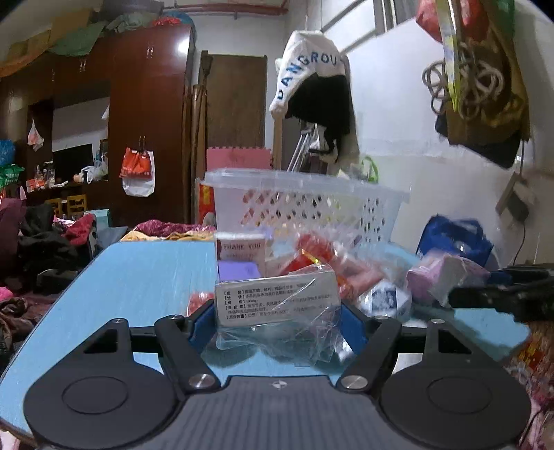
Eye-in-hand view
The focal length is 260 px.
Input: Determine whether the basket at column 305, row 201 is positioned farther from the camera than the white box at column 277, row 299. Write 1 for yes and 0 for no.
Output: 1
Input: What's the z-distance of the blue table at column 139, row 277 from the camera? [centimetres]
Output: 29.2 centimetres.
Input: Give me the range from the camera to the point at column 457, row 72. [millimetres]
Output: 371 millimetres.
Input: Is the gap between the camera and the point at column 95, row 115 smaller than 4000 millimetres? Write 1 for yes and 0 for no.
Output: 1
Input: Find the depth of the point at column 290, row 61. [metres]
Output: 1.098 metres.
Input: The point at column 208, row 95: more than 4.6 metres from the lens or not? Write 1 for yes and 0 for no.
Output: 0
